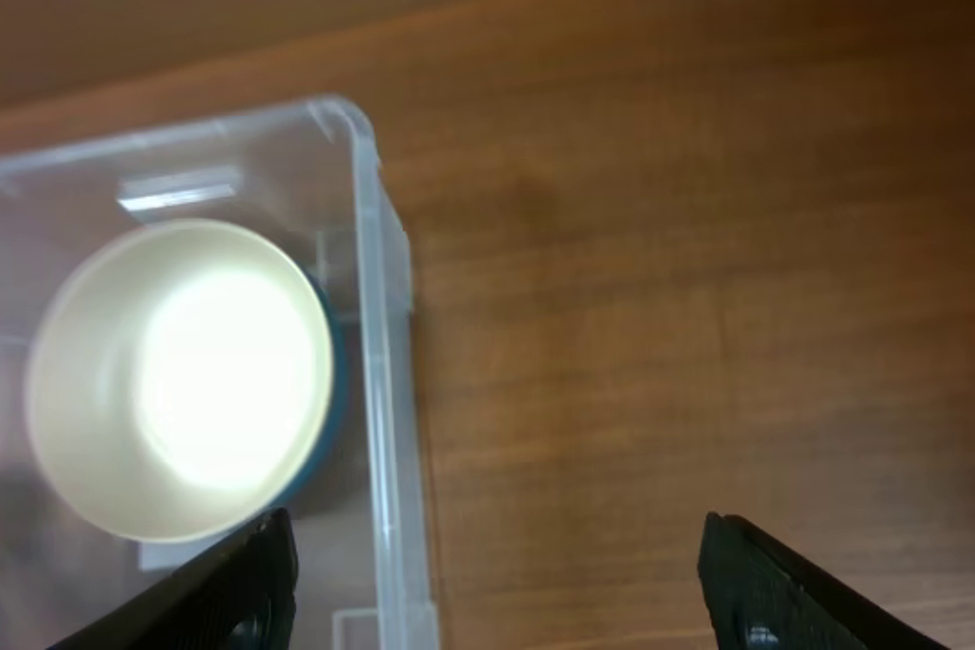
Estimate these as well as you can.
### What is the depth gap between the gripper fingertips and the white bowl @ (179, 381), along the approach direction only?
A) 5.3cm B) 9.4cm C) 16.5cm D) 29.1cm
D

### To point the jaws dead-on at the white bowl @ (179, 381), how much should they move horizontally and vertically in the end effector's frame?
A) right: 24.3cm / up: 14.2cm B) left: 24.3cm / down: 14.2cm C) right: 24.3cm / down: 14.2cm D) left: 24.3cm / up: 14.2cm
B

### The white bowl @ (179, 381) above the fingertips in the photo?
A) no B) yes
B

